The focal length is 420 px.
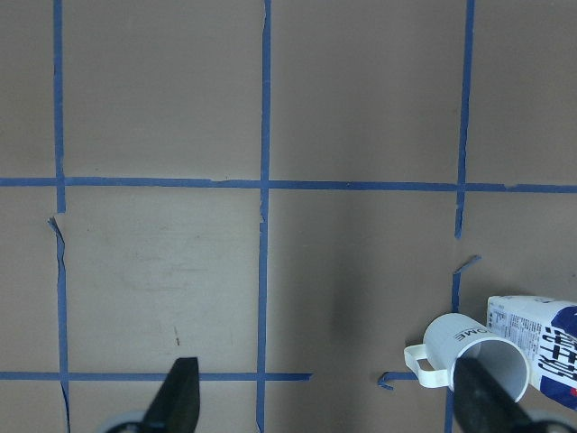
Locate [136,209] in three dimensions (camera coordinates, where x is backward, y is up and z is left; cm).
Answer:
(-49.9, 0.7, 18.7)

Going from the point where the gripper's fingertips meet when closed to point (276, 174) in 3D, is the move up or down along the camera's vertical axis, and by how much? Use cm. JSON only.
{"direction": "up", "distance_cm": 10.8}

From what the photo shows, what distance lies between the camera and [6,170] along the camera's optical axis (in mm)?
489

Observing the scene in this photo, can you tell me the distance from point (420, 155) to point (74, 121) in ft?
1.358

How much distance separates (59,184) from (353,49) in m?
0.385

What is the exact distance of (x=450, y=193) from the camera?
51.3 cm

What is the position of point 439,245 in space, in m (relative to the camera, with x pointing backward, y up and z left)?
(-0.518, -0.037, -0.183)

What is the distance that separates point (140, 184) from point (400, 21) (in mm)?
366

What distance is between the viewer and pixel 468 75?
50.3 centimetres

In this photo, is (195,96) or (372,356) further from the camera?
(372,356)

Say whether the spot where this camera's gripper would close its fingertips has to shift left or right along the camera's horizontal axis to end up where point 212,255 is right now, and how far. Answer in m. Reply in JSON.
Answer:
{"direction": "left", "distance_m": 0.109}

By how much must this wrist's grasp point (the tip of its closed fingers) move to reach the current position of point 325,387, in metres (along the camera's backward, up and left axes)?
(-0.366, -0.158, -0.029)

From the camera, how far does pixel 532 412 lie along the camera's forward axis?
21.17 inches

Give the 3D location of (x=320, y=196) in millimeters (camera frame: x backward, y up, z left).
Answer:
(-507, 24, -34)

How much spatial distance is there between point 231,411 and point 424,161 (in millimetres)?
393

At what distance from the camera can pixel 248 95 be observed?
49.4 cm

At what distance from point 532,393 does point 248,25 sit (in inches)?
22.94

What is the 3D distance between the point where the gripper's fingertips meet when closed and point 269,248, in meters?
0.352

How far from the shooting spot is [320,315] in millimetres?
519

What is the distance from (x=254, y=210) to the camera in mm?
505

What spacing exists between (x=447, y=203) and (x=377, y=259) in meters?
0.111

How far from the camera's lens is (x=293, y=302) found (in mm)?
516

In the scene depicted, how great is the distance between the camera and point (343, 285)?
20.36 inches
